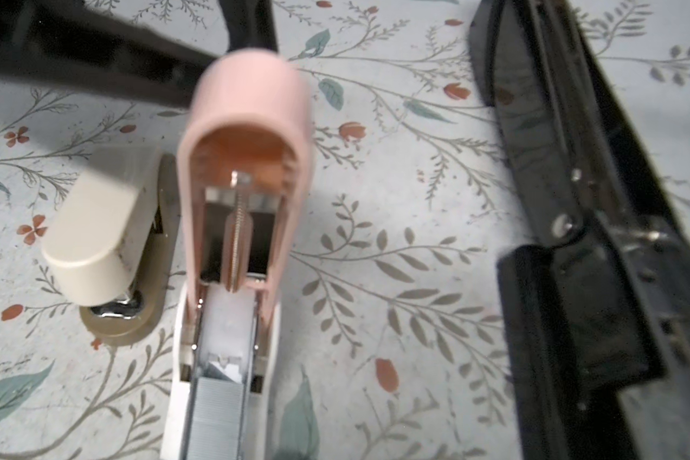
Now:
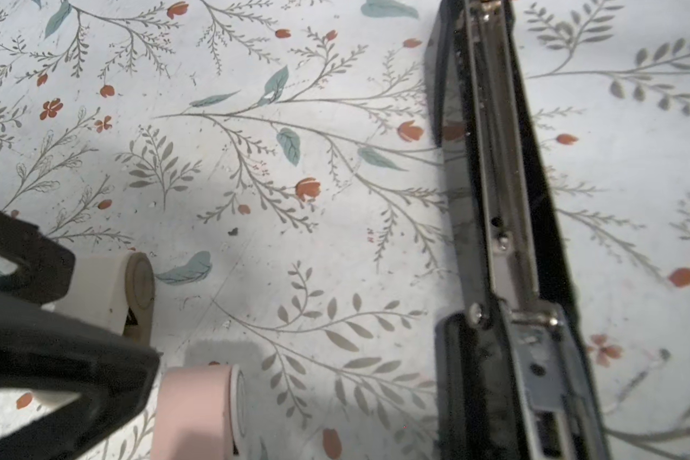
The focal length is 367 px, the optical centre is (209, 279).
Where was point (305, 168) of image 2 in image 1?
[349, 113]
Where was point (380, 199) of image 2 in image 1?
[429, 145]
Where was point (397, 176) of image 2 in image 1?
[446, 127]
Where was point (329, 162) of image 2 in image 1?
[374, 110]
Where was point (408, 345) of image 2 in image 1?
[468, 280]
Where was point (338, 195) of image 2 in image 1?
[384, 139]
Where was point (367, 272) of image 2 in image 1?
[419, 209]
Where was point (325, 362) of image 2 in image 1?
[376, 291]
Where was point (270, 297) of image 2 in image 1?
[312, 225]
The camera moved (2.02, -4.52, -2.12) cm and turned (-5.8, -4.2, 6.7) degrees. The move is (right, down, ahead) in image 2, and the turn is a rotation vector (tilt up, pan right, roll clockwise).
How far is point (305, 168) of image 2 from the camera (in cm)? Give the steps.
Same point in image 1: (349, 113)
Lens distortion: small, but non-square pixels can throw off triangulation
Depth ≈ 17.6 cm
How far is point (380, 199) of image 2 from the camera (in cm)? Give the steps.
Same point in image 1: (429, 145)
Lens distortion: small, but non-square pixels can throw off triangulation
Depth ≈ 16.0 cm
